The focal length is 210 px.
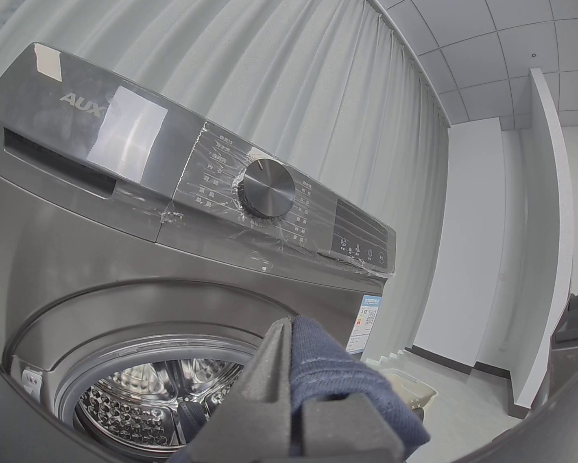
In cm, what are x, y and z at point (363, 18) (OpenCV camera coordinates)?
(61.1, -168.9, 114.3)

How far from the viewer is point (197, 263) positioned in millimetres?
185

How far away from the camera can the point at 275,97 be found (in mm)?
815

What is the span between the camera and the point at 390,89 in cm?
135.2

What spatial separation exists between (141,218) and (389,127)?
5.358ft

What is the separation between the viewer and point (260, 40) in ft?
2.396

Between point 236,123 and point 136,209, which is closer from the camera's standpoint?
point 136,209

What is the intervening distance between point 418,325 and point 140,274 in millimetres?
2667

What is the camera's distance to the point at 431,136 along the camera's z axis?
1932 millimetres

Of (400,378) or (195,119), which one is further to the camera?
(400,378)

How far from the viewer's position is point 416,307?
1.946 m

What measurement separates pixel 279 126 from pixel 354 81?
715 millimetres

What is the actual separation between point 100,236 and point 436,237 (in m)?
2.672

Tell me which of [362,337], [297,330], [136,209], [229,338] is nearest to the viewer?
[297,330]

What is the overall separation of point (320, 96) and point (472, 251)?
89.70 inches

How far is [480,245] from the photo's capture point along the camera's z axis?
1.824 metres

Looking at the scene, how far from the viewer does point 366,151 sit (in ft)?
3.888

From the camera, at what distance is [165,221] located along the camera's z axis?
0.164 meters

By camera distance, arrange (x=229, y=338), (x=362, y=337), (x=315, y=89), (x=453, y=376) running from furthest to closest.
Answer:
(x=453, y=376)
(x=315, y=89)
(x=362, y=337)
(x=229, y=338)

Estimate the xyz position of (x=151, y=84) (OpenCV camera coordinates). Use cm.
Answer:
(-46.3, -47.7, 52.7)

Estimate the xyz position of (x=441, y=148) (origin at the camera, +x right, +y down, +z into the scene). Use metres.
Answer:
(1.896, -0.983, 2.148)

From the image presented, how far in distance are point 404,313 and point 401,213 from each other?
96.4cm

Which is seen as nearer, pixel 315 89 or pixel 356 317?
pixel 356 317
